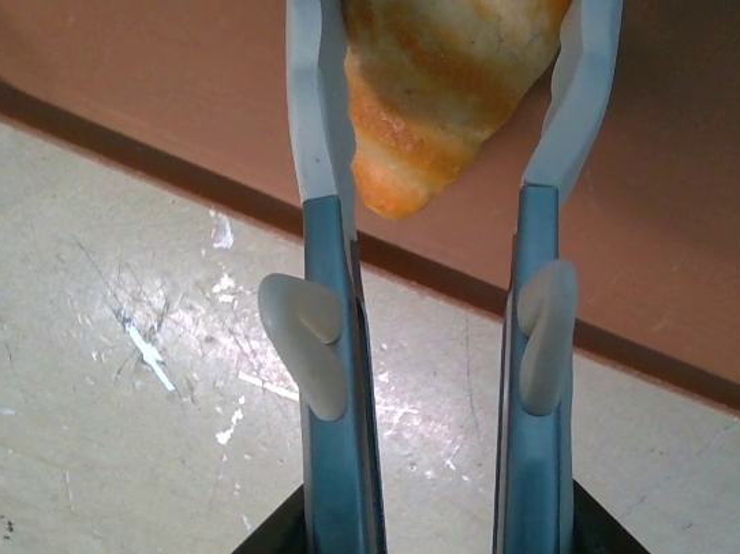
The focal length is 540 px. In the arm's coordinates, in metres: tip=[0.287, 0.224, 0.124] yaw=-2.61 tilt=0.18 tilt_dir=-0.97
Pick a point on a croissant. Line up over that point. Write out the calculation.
Croissant: pixel (430, 96)
Where the gripper would land: (443, 320)
Error right in the image: about -0.002 m
Error up in the image: about 0.075 m
Image right, in the arm's axes = (cos(yaw), sin(yaw)) = (cos(-2.61), sin(-2.61)) = (-0.862, -0.507)
Image up, in the arm's axes = (-sin(yaw), cos(yaw)) = (0.507, -0.862)
Move = error right * image right + error up * image up = -0.002 * (-0.862, -0.507) + 0.075 * (0.507, -0.862) = (0.040, -0.064) m
Target = tip + move = (0.287, 0.224) + (0.040, -0.064) = (0.327, 0.160) m
Distance to move = sqrt(0.040^2 + (-0.064)^2) = 0.075 m
Lined up already (within 0.02 m)? 0.075 >= 0.02, so no
